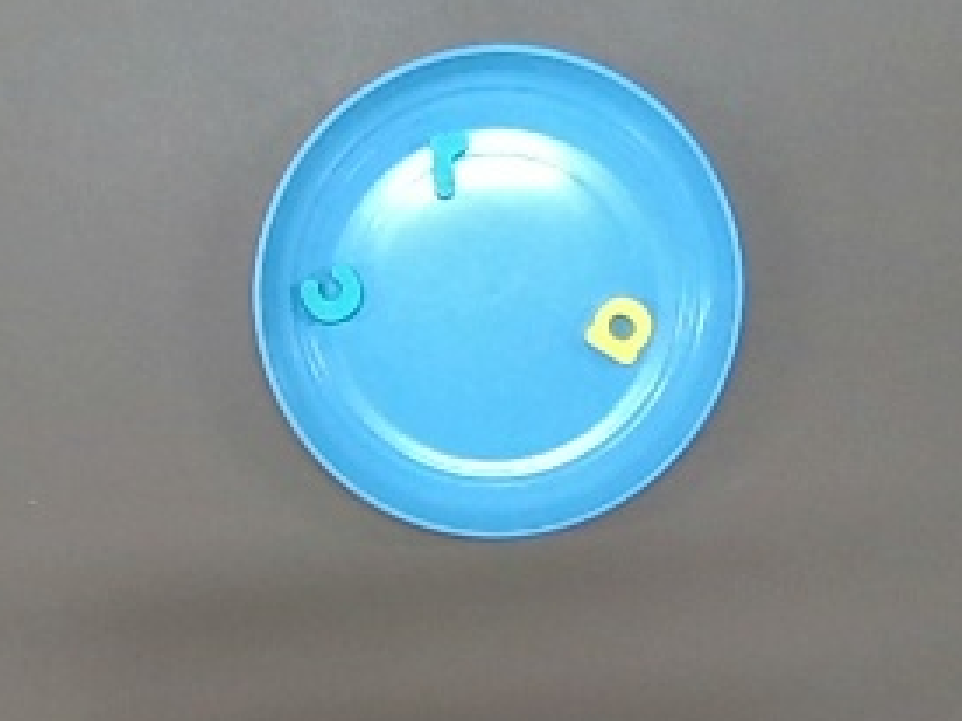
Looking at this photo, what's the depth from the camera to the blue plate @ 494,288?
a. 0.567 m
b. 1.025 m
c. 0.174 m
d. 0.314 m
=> a
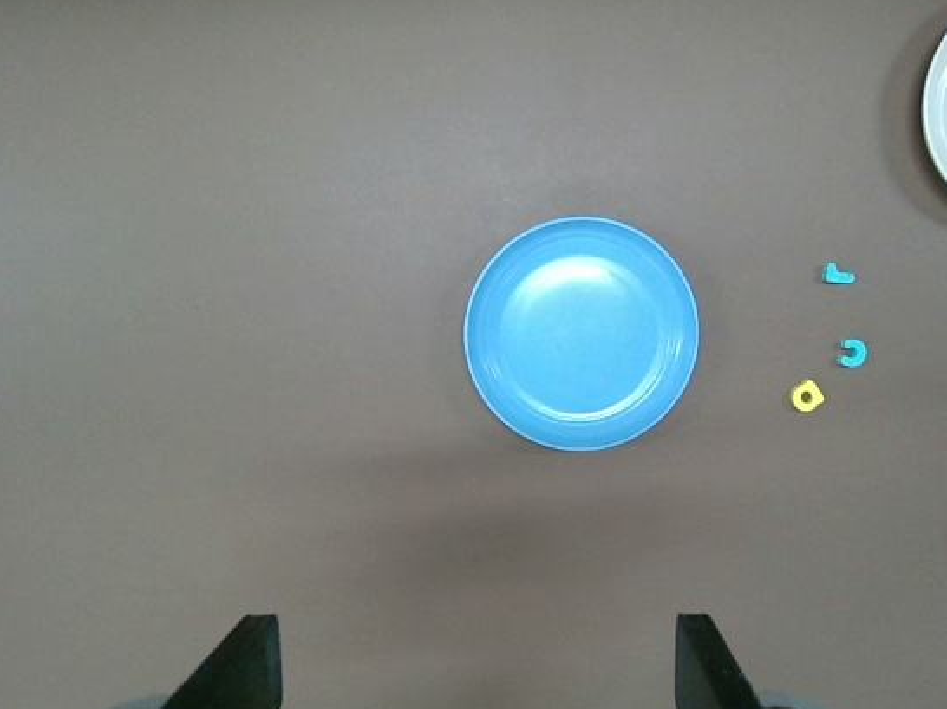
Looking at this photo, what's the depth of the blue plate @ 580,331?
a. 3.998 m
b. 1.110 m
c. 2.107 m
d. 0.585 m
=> d
